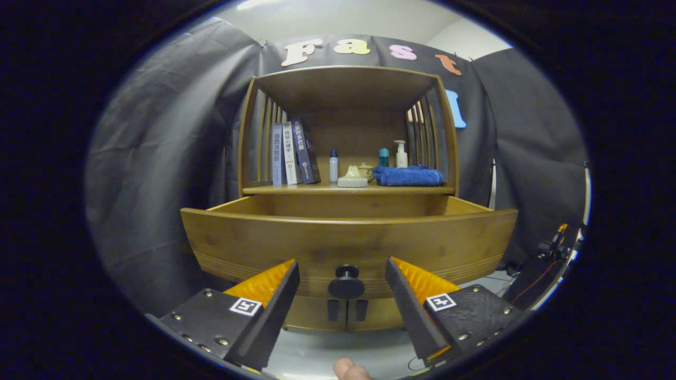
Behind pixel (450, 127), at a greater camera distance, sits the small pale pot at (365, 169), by 260 millimeters.
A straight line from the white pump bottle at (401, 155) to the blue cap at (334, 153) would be 258 millimeters long.
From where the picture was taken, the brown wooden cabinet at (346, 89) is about 477 millimeters away.
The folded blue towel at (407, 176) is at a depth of 417 millimeters.
